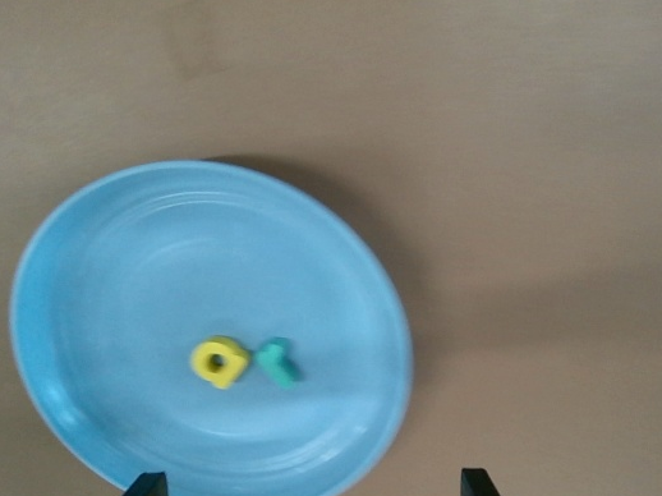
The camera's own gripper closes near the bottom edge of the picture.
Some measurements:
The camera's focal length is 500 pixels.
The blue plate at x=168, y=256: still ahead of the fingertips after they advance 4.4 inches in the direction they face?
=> No.
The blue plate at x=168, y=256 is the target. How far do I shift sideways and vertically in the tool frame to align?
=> Left by 8.0 centimetres, then up by 7.4 centimetres.
